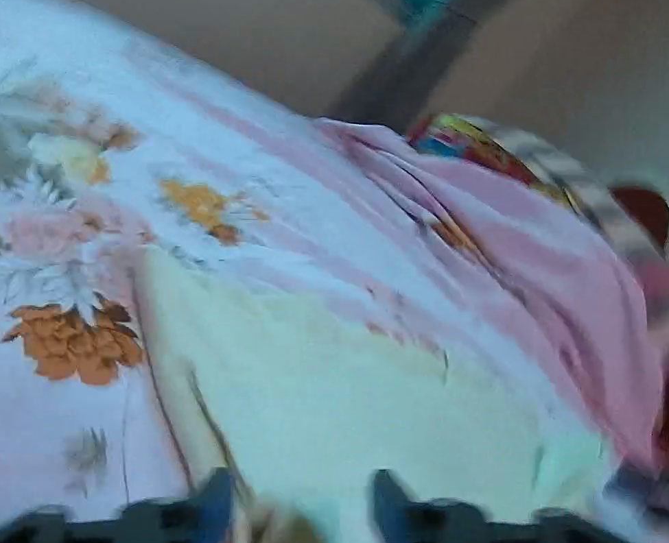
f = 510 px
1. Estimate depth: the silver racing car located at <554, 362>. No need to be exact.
silver racing car not found
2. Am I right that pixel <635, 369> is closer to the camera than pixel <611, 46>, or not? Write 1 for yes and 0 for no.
1
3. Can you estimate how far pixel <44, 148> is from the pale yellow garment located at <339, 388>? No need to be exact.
roughly 10 inches
